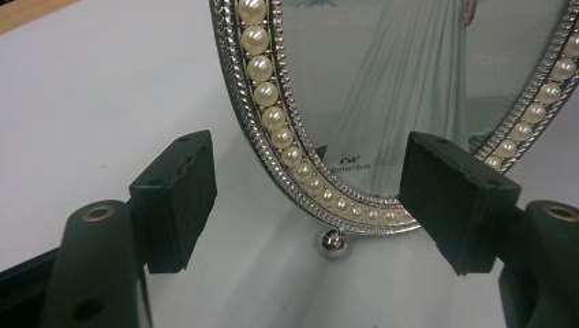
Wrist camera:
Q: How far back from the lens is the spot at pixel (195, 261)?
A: It's roughly 129 millimetres from the lens.
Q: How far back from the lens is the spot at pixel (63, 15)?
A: It's roughly 251 millimetres from the lens.
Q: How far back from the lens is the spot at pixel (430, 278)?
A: It's roughly 128 millimetres from the lens.
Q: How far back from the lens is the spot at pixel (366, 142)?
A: It's roughly 104 millimetres from the lens.
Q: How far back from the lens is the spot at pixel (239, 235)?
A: It's roughly 137 millimetres from the lens.
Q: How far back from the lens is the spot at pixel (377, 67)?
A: It's roughly 96 millimetres from the lens.
